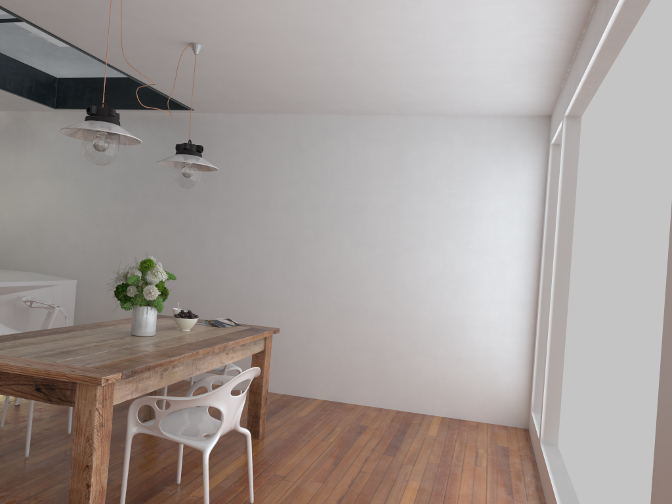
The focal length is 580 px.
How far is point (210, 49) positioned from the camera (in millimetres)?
3700

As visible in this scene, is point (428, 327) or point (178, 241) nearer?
point (428, 327)

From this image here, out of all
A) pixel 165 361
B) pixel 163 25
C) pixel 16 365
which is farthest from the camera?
pixel 163 25

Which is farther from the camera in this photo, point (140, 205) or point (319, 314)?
point (140, 205)

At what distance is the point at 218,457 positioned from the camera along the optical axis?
348cm

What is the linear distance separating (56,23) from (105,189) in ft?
8.03

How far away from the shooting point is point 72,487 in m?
2.24

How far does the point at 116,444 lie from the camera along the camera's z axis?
3.58 m

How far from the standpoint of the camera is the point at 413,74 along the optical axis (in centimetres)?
389

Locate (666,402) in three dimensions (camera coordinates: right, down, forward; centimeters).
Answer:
(70, 32, 124)

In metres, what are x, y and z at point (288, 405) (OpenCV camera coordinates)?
(-0.39, 1.27, 4.79)

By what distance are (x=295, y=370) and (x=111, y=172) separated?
2.65 meters

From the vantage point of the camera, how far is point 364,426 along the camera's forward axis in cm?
436

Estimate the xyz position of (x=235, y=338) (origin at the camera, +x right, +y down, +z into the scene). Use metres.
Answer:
(-0.58, 0.50, 3.37)

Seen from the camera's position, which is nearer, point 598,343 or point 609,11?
point 609,11

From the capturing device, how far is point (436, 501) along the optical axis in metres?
3.09

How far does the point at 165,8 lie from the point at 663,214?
4895 millimetres

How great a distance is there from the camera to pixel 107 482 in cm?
301

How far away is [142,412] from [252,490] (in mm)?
1744

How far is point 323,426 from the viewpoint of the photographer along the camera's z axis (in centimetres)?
429

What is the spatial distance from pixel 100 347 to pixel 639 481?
4.75 m

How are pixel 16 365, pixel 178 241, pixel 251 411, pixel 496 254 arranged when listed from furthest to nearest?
1. pixel 178 241
2. pixel 496 254
3. pixel 251 411
4. pixel 16 365

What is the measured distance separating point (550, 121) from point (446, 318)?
5.88 ft
